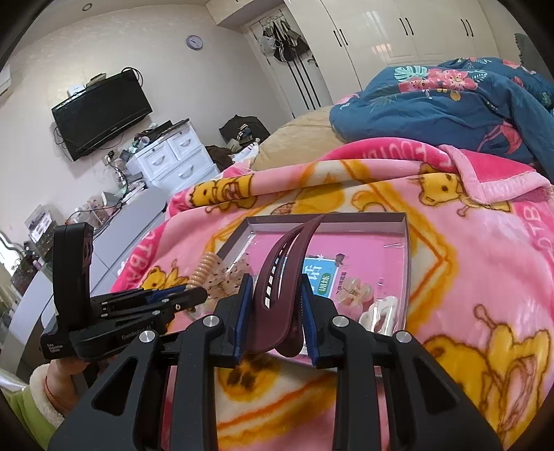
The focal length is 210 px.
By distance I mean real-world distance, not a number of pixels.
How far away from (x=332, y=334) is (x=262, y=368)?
0.195 metres

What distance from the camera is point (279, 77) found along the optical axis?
2707mm

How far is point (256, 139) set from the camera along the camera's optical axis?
75.43 inches

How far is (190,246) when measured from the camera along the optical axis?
1.637 ft

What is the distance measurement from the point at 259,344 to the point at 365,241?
26.3cm

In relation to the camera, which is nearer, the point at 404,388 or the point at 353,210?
the point at 404,388

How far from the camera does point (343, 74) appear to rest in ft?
6.164

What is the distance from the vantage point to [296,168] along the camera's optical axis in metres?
0.462

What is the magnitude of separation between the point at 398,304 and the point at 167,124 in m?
1.793

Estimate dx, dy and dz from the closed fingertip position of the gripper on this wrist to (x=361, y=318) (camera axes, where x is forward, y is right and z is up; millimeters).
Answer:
(57, 85, -54)

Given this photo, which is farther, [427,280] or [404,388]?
[427,280]

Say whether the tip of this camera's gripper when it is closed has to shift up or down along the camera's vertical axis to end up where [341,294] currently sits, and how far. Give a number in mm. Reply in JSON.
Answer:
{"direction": "down", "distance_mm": 41}

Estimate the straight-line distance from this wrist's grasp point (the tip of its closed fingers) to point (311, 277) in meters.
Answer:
0.177

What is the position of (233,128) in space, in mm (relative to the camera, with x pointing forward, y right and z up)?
(2091, -453, 1075)

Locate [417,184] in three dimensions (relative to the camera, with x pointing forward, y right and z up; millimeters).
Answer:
(327, 265, 82)

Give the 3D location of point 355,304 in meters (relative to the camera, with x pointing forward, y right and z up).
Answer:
(0.217, 0.090, -0.085)

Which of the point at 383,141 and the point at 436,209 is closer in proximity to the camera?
the point at 436,209

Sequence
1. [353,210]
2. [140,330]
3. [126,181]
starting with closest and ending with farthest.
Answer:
[140,330] < [353,210] < [126,181]

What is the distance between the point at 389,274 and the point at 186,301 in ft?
0.803

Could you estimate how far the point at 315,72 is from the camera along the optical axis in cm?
239.4

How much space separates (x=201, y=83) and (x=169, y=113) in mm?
592

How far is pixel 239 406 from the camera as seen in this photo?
180 millimetres

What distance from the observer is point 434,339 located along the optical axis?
0.157m

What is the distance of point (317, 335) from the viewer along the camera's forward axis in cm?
7.0

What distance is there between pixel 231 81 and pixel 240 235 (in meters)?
2.605

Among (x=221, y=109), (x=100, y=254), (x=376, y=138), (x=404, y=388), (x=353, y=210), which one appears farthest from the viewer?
(x=221, y=109)

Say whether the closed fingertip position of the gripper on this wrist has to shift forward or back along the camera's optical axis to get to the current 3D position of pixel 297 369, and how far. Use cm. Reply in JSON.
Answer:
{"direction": "forward", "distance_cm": 7.2}
